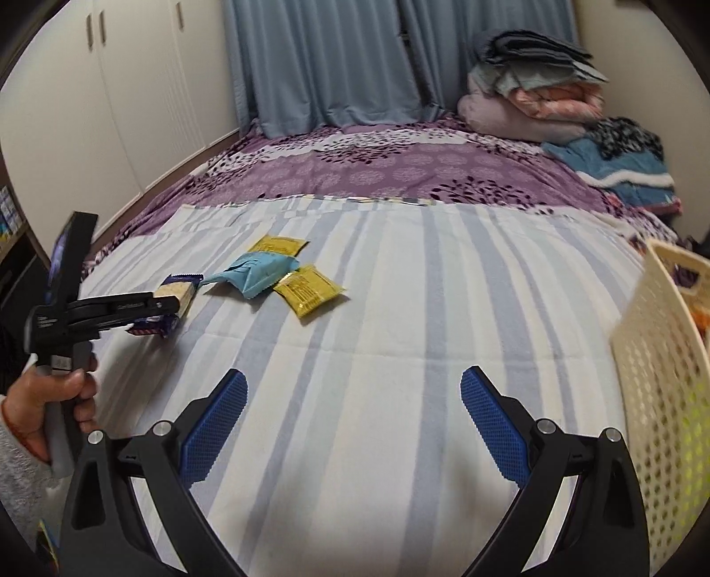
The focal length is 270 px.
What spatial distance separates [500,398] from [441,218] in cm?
35.0

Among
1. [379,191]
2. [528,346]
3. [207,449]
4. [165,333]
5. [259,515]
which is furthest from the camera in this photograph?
[379,191]

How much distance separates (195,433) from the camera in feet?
0.215

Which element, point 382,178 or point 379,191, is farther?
point 382,178

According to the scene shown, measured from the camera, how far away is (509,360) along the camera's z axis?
18.9 centimetres

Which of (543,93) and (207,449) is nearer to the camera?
(207,449)

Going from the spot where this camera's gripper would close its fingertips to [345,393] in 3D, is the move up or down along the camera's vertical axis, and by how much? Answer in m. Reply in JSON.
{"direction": "down", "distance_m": 0.039}

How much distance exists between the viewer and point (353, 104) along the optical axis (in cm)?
114.3

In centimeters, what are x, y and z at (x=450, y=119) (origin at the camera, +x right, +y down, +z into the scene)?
(46.3, -83.6, 106.6)

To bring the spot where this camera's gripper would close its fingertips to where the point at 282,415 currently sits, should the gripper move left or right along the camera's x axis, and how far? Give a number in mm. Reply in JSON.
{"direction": "left", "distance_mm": 54}

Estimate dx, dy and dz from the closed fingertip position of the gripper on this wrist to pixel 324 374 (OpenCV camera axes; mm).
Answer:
(-24, 28, 79)

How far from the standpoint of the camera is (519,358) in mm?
188

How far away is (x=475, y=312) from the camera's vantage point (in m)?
0.233

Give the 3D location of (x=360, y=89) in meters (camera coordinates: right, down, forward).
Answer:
(0.029, -0.995, 1.073)

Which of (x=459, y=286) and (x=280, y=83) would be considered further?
(x=280, y=83)

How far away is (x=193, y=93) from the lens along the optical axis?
0.829 m

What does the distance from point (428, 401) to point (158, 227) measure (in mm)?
884

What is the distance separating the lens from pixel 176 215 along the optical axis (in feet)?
2.289

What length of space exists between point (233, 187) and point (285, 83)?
29.26 inches

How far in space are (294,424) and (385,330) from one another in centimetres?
10.9

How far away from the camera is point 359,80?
1.033m

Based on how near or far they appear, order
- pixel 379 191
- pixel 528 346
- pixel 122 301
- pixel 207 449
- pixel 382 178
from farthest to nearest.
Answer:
pixel 382 178, pixel 379 191, pixel 528 346, pixel 122 301, pixel 207 449

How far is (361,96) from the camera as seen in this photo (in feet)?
3.604

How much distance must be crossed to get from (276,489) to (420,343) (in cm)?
15.8

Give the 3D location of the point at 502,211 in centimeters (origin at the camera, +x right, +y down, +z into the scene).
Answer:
(24.8, -13.6, 39.5)

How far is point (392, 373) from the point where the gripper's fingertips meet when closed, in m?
0.081

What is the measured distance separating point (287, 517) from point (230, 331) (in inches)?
7.26
